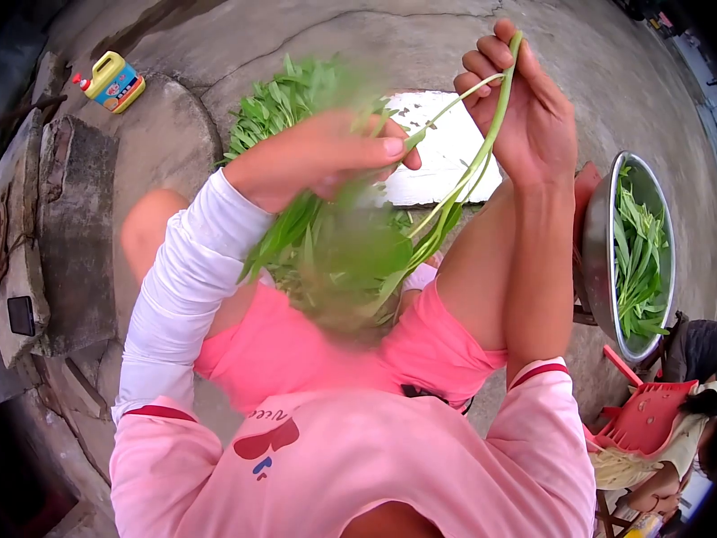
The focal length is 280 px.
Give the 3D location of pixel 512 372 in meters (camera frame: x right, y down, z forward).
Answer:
(0.188, 0.124, 0.278)

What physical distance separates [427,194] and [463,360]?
16.30 inches

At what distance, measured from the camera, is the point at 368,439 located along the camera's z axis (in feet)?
0.713

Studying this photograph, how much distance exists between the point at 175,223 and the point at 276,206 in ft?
0.263

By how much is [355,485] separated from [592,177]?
2.102 feet

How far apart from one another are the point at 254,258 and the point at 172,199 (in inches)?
5.48

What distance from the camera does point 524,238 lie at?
0.689ft

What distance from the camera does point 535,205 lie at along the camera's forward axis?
0.186 meters

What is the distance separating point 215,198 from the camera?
0.166m

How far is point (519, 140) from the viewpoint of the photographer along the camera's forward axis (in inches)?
6.46

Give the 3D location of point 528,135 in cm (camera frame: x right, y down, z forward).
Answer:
(12.7, -9.8, 15.6)

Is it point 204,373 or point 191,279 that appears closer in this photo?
point 191,279

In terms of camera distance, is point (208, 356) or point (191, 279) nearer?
point (191, 279)

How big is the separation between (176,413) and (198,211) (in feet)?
0.539

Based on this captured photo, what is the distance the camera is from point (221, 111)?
58.9 cm

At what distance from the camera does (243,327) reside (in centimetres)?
30.0

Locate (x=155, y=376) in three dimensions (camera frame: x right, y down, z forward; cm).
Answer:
(-17.2, 9.2, 17.3)

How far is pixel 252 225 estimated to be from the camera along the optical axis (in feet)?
0.657

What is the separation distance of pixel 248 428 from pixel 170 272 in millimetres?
184

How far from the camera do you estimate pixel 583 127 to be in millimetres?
625
